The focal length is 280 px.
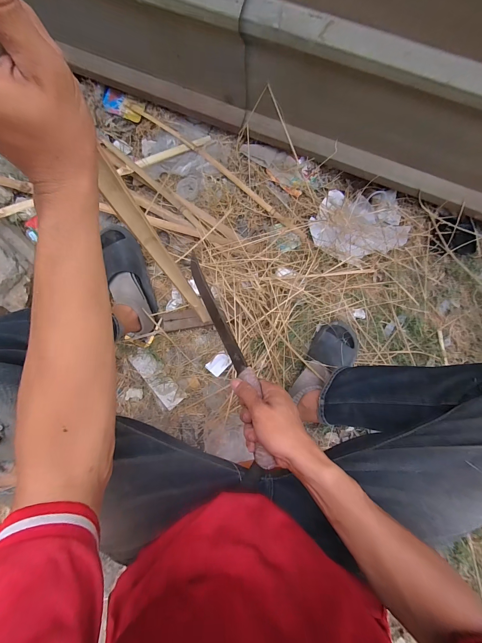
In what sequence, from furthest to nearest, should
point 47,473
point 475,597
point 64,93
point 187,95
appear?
point 187,95 → point 475,597 → point 47,473 → point 64,93

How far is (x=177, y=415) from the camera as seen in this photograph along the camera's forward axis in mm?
771

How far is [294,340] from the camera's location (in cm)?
80.6

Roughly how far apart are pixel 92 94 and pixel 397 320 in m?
1.205

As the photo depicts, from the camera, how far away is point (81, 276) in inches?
8.93

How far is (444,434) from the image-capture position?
0.384 metres

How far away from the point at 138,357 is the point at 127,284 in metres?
0.207

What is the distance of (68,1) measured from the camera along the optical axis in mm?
689

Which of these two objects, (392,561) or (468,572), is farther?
(468,572)

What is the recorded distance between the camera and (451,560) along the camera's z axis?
2.164 feet

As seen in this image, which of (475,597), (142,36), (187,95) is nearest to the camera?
(475,597)

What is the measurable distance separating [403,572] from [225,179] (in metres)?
0.942

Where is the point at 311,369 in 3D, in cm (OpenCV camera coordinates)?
(18.1, 12.2, 71.5)

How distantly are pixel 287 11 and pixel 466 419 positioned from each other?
830 mm

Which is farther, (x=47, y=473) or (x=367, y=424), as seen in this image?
(x=367, y=424)

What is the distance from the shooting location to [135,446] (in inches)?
14.97

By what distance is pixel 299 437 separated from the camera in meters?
0.338

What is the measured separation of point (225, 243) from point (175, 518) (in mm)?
668

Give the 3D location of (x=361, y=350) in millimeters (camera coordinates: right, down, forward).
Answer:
(337, 82, 784)

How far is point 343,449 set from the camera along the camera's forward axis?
46.8 centimetres

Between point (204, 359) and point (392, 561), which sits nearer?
point (392, 561)

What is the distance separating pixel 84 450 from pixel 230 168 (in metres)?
0.877

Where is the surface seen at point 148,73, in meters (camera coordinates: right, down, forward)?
(-0.276, -0.737, 0.834)
